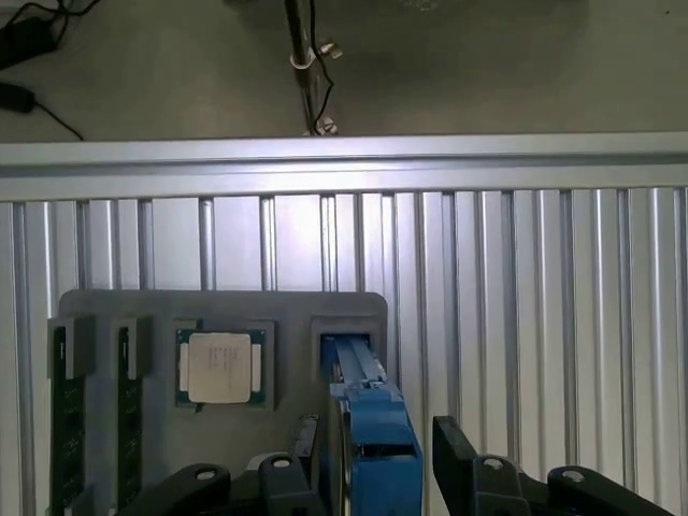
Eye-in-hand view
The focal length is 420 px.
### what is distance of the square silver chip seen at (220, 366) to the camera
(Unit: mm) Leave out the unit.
250

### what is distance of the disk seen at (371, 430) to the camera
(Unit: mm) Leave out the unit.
120

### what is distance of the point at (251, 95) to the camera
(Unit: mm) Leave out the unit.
1130

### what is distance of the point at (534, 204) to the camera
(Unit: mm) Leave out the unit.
283

